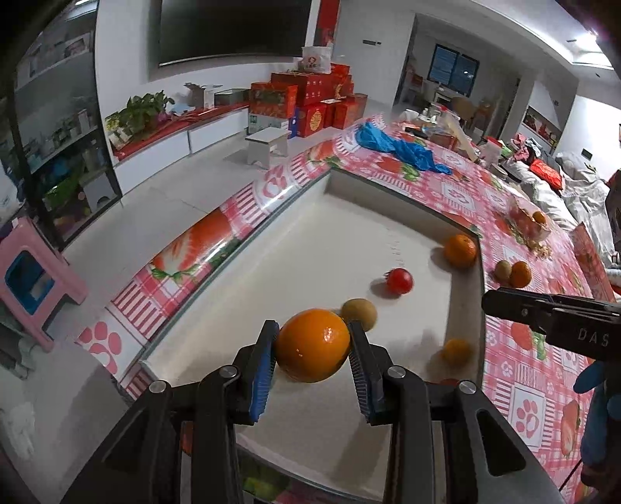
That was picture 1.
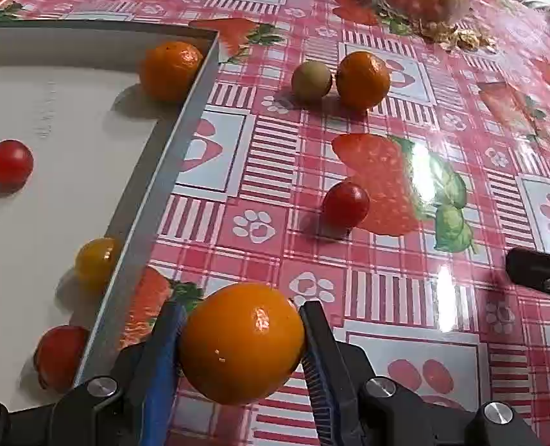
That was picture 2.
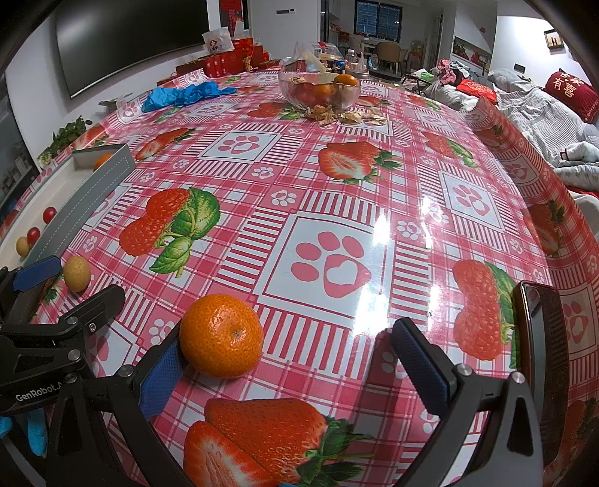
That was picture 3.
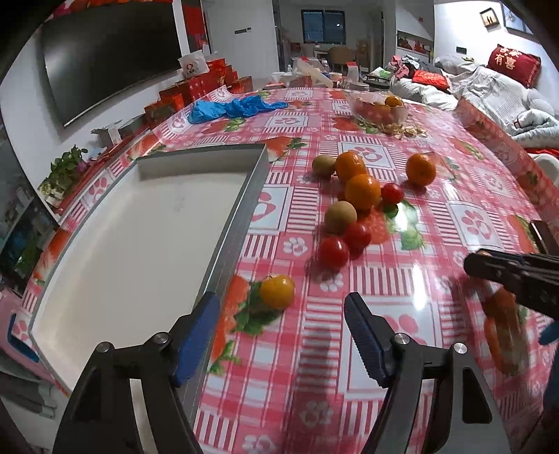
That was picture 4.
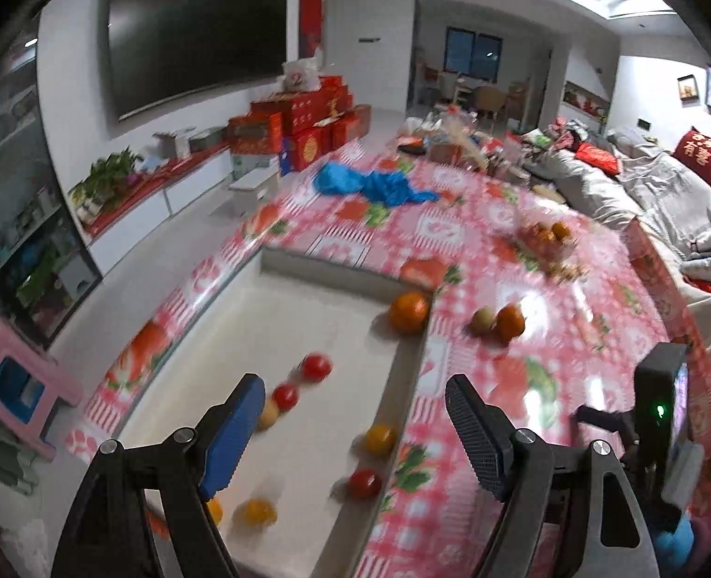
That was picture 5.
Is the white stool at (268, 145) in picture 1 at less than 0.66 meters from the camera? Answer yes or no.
No.
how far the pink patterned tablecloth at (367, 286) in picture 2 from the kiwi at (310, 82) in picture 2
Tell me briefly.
Estimated: 0.130 meters.
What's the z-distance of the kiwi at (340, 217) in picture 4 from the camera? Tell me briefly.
Depth: 0.167 meters.
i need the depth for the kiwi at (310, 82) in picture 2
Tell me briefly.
Roughly 0.232 meters from the viewpoint.
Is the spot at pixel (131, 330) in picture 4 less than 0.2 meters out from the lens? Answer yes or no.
Yes.
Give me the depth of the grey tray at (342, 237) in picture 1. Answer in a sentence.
It's about 0.250 meters away.
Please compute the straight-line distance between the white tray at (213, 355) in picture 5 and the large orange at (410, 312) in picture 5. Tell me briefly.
Just about 0.198 meters.
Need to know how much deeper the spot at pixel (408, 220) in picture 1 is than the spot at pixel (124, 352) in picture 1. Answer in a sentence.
My estimate is 0.148 meters.
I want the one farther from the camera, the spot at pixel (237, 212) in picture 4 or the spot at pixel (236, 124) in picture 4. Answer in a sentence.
The spot at pixel (236, 124) in picture 4 lies farther out.
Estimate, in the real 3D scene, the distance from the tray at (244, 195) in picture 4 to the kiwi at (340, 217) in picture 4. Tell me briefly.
~0.078 meters
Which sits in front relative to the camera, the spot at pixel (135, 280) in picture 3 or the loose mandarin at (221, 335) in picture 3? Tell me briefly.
Looks like the loose mandarin at (221, 335) in picture 3.
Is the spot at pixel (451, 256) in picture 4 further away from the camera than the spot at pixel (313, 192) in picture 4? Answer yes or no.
No.
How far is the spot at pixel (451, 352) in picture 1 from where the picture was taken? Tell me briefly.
0.161 meters or so.
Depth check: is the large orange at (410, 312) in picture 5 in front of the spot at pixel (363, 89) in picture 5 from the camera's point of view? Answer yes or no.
Yes.
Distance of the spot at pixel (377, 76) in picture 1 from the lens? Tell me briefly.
3.194 meters.
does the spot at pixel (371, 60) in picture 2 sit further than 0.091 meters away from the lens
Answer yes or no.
Yes.
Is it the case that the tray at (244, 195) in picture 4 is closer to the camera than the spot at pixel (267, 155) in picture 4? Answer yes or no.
Yes.
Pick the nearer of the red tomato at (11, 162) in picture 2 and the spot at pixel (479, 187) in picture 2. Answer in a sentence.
That would be the red tomato at (11, 162) in picture 2.
